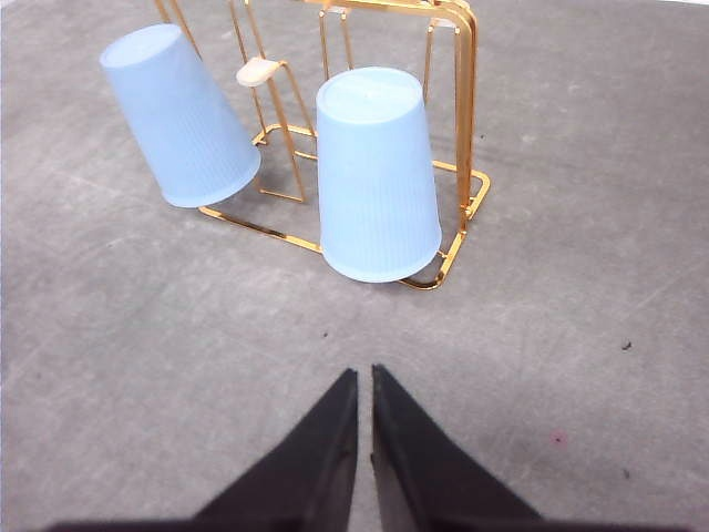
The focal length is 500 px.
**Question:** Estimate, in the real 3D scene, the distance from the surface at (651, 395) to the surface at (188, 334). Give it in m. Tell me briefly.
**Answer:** Looks like 0.302 metres.

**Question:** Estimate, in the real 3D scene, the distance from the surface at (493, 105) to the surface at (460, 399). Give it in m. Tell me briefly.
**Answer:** Looks like 0.299 metres.

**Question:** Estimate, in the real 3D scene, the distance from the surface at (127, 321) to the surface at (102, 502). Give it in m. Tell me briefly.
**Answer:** Looks like 0.127 metres.

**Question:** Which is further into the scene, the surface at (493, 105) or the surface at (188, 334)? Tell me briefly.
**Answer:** The surface at (493, 105), by depth.

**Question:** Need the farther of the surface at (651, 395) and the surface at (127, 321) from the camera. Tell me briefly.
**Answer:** the surface at (127, 321)

